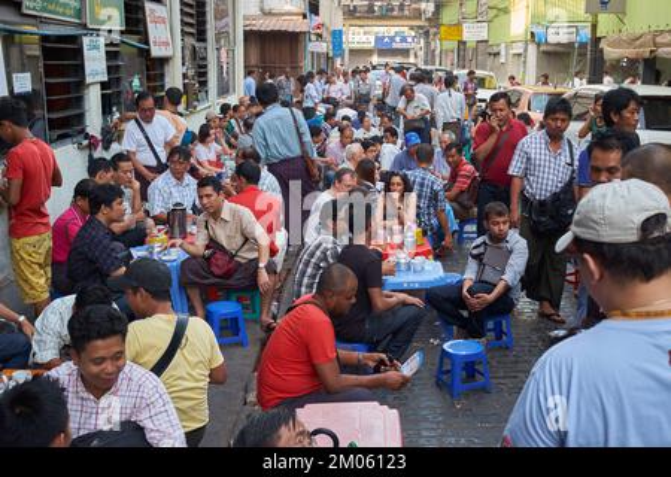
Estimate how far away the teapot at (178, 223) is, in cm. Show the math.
Opposite edges: (177, 202), (177, 238)
Physical span ~ 33.6 cm
Span in the image = 238 - 202 = 36 px
Focal length ~ 740 px
Distance = focal length * physical span / span in the image = 740 * 33.6 / 36 = 690.7 cm
